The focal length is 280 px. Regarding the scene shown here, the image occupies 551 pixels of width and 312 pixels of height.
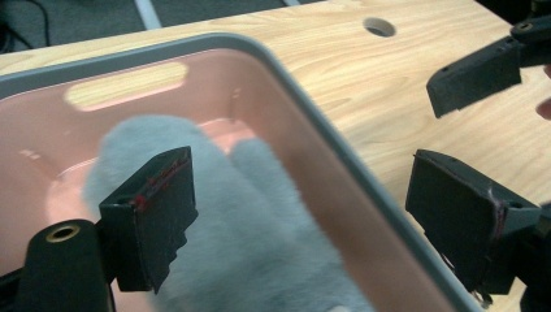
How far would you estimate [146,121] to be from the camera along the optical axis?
0.627ft

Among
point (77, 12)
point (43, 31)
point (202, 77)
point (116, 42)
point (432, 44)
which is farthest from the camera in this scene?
point (77, 12)

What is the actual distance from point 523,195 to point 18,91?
1.394ft

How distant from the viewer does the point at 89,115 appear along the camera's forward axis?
7.97 inches

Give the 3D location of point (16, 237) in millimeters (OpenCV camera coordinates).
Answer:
(-157, 49, 169)

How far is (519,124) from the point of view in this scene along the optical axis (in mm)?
341

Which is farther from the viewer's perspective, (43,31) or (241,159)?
(43,31)

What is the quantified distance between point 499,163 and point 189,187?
342mm

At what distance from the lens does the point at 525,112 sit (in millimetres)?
355

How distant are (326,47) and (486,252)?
13.82 inches

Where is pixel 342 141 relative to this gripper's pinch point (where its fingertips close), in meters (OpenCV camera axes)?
(0.031, -0.017, 0.059)

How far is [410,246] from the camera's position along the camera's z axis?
146mm

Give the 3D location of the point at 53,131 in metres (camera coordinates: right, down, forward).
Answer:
(-0.156, -0.017, 0.197)

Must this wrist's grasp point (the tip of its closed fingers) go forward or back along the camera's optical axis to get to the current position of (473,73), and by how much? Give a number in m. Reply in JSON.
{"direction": "forward", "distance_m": 0.019}

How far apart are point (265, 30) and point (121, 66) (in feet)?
0.772

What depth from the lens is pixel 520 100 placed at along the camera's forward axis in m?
0.367

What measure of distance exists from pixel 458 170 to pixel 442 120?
0.289 m

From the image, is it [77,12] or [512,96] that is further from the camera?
[77,12]

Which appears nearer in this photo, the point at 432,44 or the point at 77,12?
the point at 432,44

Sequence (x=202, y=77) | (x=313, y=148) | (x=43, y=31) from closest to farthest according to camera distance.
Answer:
(x=313, y=148)
(x=202, y=77)
(x=43, y=31)

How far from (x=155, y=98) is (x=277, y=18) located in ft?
0.813

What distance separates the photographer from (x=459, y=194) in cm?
7.3

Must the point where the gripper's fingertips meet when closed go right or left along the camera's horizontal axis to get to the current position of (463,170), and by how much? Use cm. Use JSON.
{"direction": "right", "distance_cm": 4.3}

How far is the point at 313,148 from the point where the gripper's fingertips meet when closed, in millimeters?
84

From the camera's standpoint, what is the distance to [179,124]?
0.203 meters

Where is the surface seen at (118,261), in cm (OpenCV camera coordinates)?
(-3.7, 2.5, 6.6)

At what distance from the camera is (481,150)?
308 mm
